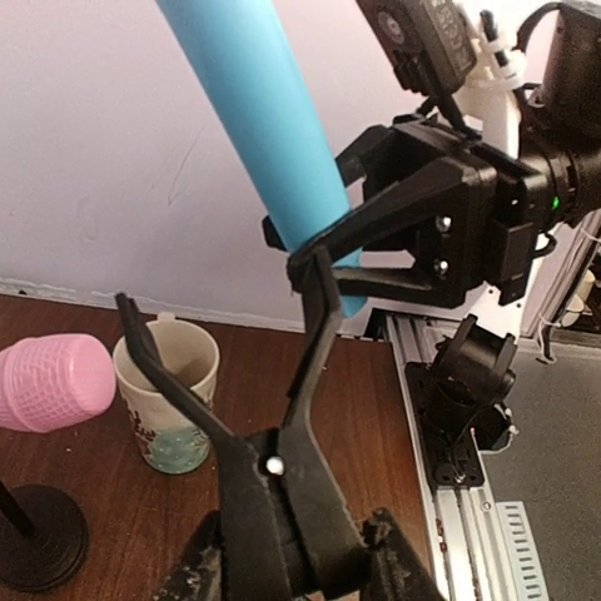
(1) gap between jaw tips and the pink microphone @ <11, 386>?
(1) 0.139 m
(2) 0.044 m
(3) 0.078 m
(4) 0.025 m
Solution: (1)
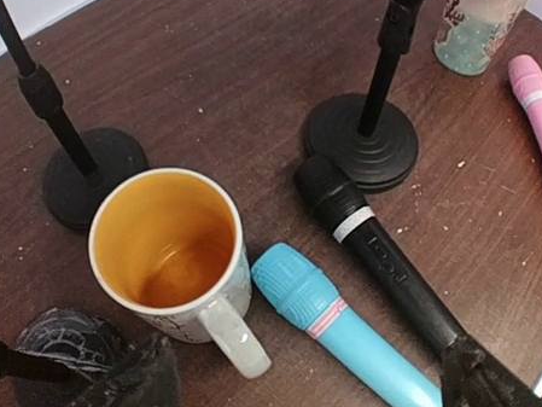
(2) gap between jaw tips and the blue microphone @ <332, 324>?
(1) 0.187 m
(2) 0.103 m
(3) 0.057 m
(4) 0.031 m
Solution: (1)
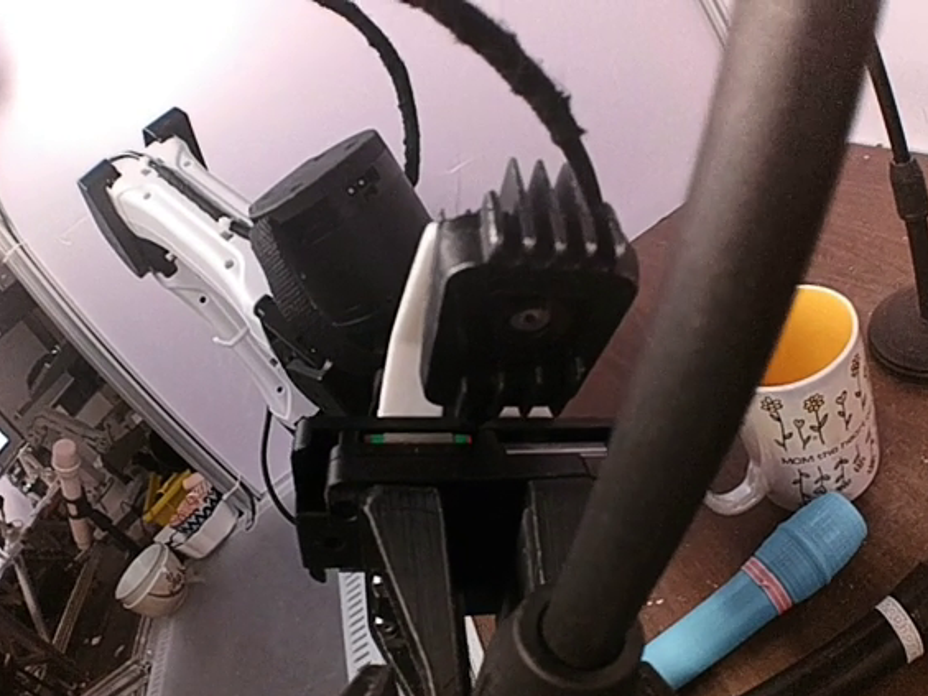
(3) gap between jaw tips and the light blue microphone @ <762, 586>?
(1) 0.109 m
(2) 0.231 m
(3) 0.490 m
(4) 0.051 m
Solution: (2)
